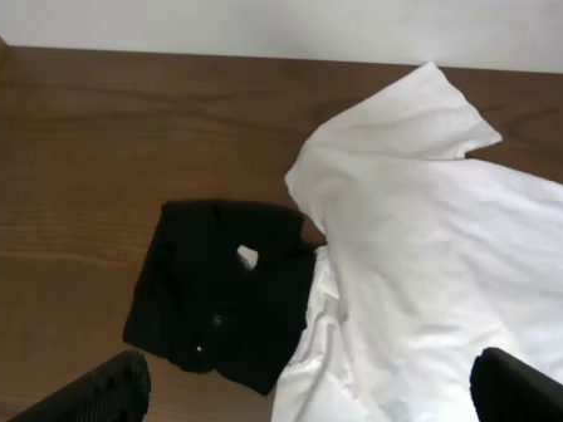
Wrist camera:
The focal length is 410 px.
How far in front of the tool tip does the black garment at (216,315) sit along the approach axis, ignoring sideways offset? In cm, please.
Close to 30.0cm.

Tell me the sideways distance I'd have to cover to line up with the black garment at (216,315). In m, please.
Maybe 0.106m left.

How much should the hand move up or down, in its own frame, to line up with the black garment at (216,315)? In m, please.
Move the gripper 0.223m down.

